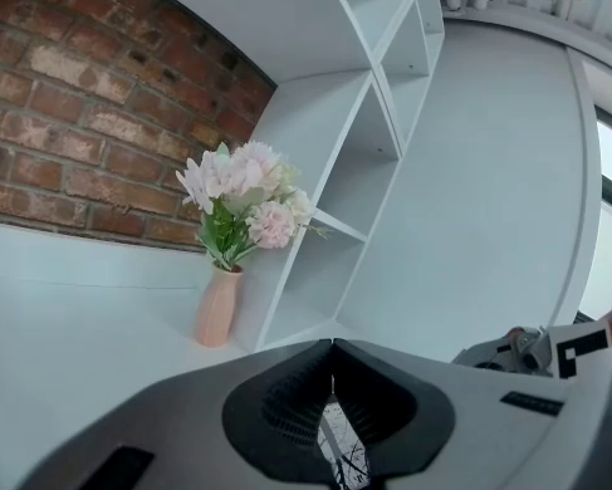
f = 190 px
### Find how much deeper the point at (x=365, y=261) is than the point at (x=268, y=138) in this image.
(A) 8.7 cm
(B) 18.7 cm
(B)

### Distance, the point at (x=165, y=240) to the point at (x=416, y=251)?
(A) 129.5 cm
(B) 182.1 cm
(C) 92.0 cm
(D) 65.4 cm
(D)

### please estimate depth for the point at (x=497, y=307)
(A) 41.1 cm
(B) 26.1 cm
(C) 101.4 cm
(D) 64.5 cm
(A)

